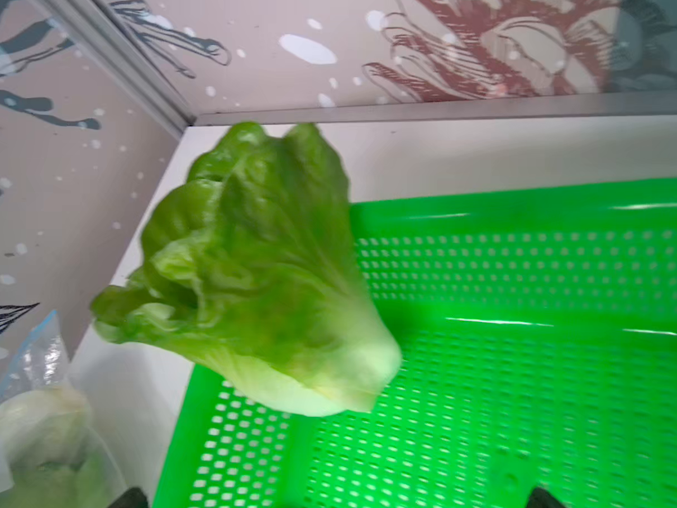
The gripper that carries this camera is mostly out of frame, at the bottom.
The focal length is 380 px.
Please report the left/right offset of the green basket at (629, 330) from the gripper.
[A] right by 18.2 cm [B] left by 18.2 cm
A
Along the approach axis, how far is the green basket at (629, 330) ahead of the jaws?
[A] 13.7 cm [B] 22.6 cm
A
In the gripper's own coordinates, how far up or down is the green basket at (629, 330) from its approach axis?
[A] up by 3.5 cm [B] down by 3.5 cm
B
